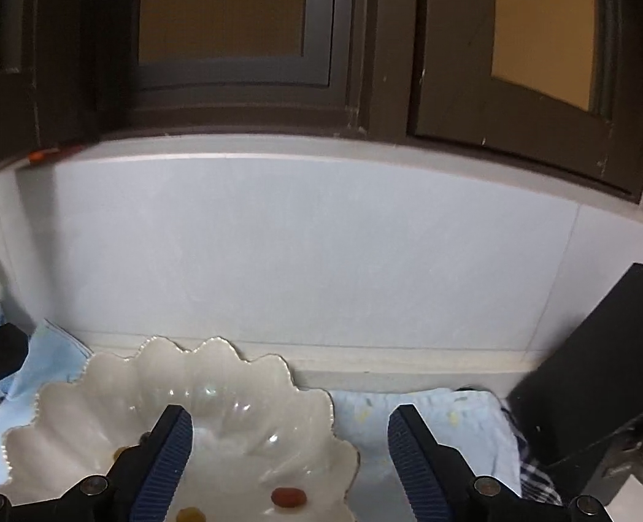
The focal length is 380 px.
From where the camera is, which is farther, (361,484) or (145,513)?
(361,484)

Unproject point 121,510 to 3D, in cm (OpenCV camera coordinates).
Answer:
(-4.2, 5.2, 5.9)

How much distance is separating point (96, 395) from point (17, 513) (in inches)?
11.47

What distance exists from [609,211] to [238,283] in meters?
0.398

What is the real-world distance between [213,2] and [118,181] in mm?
250

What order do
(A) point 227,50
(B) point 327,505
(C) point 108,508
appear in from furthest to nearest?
1. (A) point 227,50
2. (B) point 327,505
3. (C) point 108,508

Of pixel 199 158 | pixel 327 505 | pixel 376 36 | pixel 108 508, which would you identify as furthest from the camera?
pixel 376 36

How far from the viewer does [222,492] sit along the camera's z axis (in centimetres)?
25.9

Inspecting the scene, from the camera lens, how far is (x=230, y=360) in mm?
343

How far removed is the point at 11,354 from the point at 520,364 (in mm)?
464

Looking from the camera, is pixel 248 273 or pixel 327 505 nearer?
pixel 327 505

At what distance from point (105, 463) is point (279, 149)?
313 millimetres

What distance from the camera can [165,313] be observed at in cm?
34.7

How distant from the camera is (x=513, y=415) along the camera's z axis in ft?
1.173

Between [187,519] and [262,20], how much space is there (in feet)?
1.617

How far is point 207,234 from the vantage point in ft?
1.030

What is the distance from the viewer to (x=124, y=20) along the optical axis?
344mm

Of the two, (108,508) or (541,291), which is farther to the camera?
(541,291)

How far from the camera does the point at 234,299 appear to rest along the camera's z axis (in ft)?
1.130

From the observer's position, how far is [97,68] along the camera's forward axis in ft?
1.057

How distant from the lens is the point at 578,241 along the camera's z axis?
1.093 ft

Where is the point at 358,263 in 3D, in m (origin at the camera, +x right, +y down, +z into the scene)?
(0.033, 0.002, 0.334)

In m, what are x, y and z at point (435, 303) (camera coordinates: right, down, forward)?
(0.112, 0.039, 0.358)
